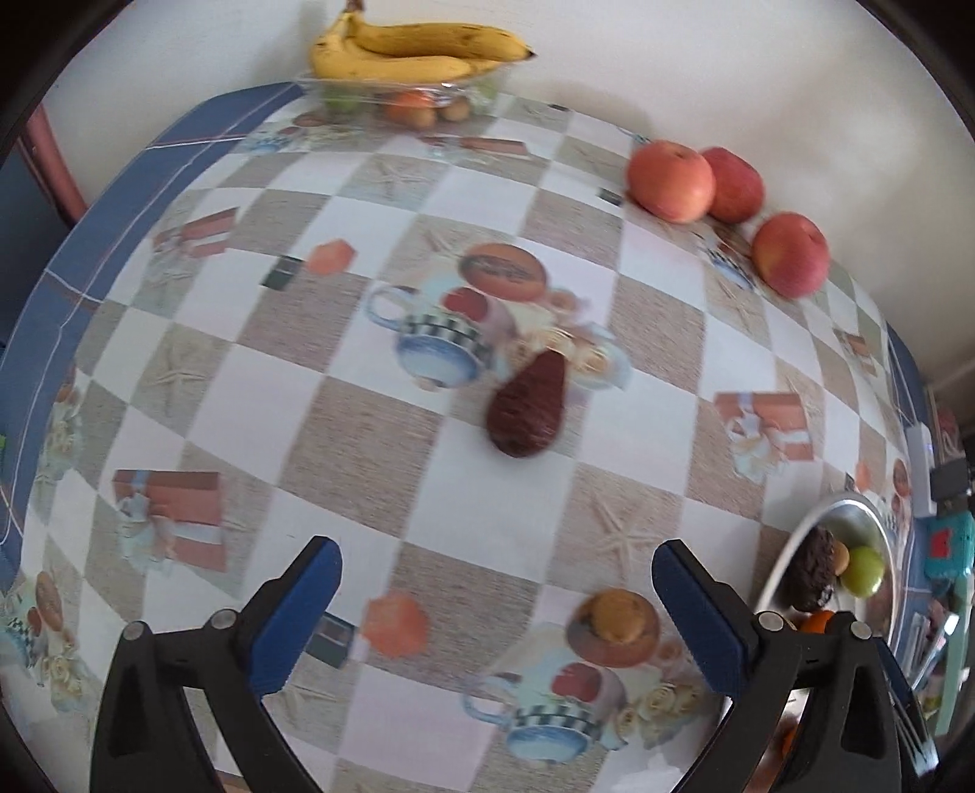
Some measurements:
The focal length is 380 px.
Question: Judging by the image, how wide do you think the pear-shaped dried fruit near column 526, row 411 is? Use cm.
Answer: 4.2

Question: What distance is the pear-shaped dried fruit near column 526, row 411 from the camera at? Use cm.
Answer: 15.4

